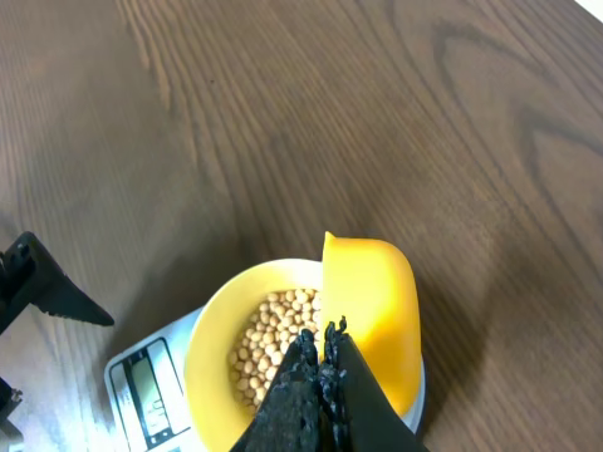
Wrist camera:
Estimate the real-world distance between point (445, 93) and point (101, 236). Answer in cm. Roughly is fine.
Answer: It's about 33 cm.
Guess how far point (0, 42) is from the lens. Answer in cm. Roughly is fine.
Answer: Around 49 cm.
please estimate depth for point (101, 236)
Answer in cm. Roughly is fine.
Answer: That's 37 cm.
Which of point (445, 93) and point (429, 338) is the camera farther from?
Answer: Point (445, 93), I'd say.
